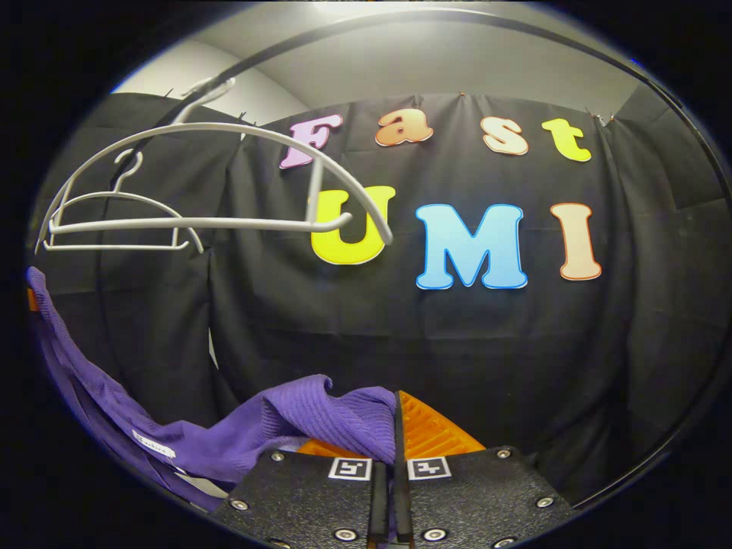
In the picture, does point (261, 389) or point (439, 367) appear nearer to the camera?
point (439, 367)

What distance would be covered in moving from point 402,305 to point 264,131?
0.683 m

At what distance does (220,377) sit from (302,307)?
23.80 inches

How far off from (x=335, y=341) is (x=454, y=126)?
103.3 cm

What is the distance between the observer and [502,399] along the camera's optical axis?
63.6 centimetres

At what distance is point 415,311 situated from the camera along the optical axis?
0.744 meters

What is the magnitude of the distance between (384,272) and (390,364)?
345mm

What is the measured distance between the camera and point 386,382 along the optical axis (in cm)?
73.9

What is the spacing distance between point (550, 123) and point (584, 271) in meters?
0.737

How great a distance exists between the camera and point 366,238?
0.822 meters

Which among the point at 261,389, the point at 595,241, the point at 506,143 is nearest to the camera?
the point at 595,241

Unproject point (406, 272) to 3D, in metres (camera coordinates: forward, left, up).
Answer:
(0.766, -0.127, 0.007)

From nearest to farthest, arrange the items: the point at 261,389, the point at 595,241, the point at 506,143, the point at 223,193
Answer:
the point at 595,241 → the point at 506,143 → the point at 261,389 → the point at 223,193

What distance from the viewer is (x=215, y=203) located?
0.988 metres

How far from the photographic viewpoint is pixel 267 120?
159.0 centimetres

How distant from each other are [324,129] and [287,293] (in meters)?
0.837

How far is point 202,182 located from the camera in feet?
2.987

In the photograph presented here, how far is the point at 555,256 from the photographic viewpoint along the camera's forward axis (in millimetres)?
620

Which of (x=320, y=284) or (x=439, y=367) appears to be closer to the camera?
(x=439, y=367)

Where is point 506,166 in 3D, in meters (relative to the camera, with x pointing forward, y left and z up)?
(0.689, -0.491, 0.446)

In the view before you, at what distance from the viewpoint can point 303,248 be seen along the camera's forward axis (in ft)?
2.884

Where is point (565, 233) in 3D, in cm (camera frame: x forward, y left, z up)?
(60.7, -66.2, 16.3)
